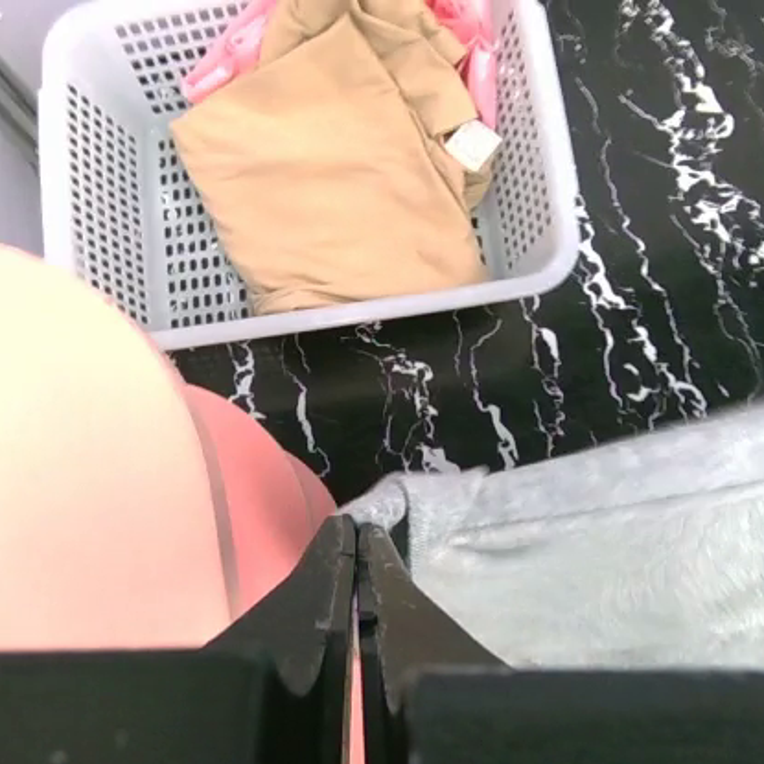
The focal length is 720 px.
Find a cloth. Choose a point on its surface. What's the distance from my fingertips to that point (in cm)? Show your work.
Where the fingertips would meet: at (358, 541), depth ≈ 14.9 cm
Cloth: at (337, 201), depth ≈ 54.3 cm
Ahead = object depth - fingertip depth = 54.3 - 14.9 = 39.4 cm
Right of the fingertips ≈ -2.0 cm
Down from the fingertips ≈ -20.7 cm
Distance = sqrt(ahead^2 + right^2 + down^2) = sqrt(39.4^2 + (-2.0)^2 + (-20.7)^2) = 44.6 cm
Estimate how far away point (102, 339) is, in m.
0.193
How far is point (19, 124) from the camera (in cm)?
60.7
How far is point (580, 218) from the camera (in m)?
0.565
